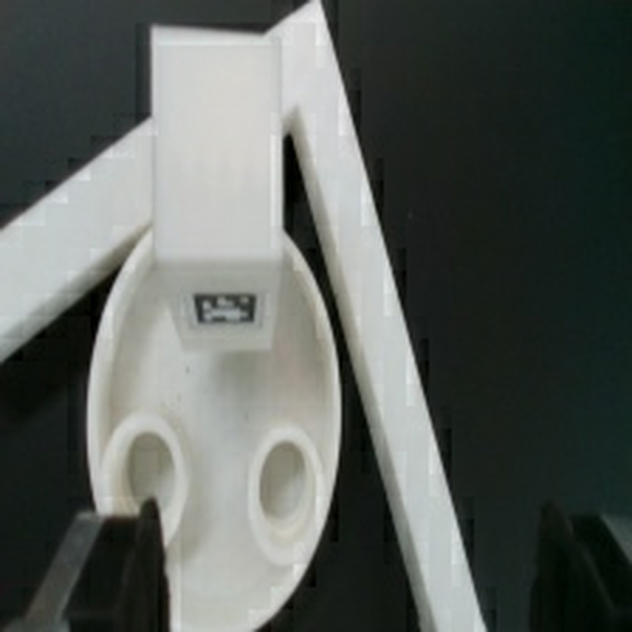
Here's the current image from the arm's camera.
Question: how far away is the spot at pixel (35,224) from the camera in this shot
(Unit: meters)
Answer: 0.169 meters

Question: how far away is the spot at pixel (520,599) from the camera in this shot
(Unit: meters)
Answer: 0.236 meters

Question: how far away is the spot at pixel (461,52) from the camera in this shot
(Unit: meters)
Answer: 0.231 meters

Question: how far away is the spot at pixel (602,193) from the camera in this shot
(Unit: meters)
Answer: 0.246 meters

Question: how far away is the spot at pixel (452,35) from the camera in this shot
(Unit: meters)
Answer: 0.231 meters

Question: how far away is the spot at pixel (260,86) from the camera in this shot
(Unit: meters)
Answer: 0.126 meters

